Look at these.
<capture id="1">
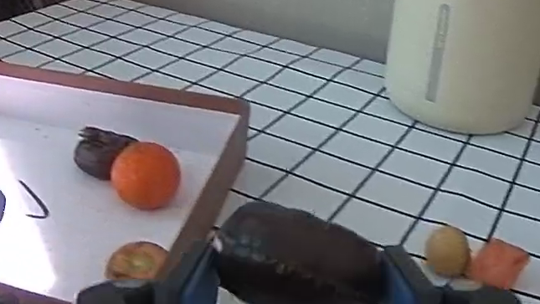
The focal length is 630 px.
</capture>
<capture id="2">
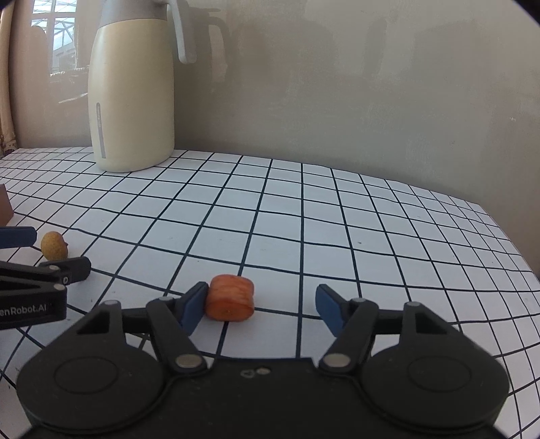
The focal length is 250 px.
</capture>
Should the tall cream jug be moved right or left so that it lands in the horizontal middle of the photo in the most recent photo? right
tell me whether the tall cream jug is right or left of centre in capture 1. right
